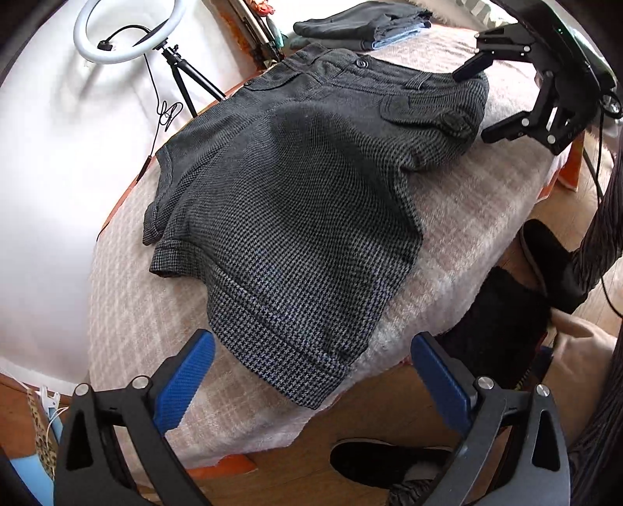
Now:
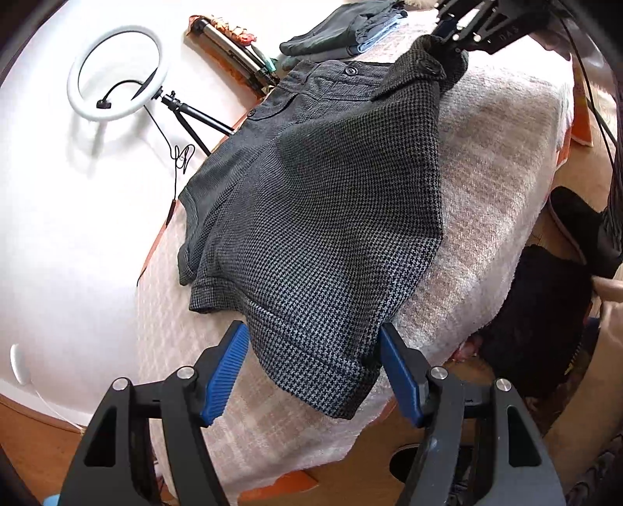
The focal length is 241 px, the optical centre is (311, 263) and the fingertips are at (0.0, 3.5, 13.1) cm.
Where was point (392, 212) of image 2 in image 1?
[376, 207]
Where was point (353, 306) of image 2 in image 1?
[328, 294]
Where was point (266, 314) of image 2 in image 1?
[239, 289]
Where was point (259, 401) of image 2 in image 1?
[214, 376]
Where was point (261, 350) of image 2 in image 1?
[227, 327]
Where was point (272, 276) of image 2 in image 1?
[250, 250]
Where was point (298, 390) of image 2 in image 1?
[267, 374]
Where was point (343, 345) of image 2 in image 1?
[316, 333]
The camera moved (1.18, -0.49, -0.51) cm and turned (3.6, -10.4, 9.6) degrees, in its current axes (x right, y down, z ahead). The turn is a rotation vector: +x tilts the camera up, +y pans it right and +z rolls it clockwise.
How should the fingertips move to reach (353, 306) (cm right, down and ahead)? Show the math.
Same point in image 1: (328, 294)
Lens distortion: small
With the camera's turn undone = (328, 294) rotated by (-3.6, 10.4, -9.6) degrees = (380, 304)
Disparity in x = 380 - 353 = 27 px
Pixels from centre = 380 - 311 = 69 px
Depth = (focal length × move right - pixels from centre × move ahead) / disparity = (241 × 1.18 - 69 × (-0.51)) / 27 = (284.38 - (-35.19)) / 27 = 319.57 / 27 = 11.8 cm
Right of the camera = (x - centre x) × depth / focal length = (353 - 311) × 11.8 / 241 = 2.1 cm
Down from the camera = (y - centre y) × depth / focal length = (306 - 263) × 11.8 / 241 = 2.1 cm
From the fingertips = (right, down, depth) - fingertips = (2.1, 2.1, 11.8) - (0.0, 3.5, 13.1) = (2.1, -1.4, -1.3) cm
Would the fingertips close on that exact spot? maybe
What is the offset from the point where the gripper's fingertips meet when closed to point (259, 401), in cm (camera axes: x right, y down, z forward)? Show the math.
Same point in image 1: (214, 376)
Lens distortion: too large to triangulate
Estimated depth ≈ 16.2 cm
Right of the camera ≈ -4.0 cm
Down from the camera ≈ 10.7 cm
From the fingertips = (right, down, depth) - fingertips = (-4.0, 10.7, 16.2) - (0.0, 3.5, 13.1) = (-4.0, 7.2, 3.1) cm
Would the fingertips close on that exact spot? no
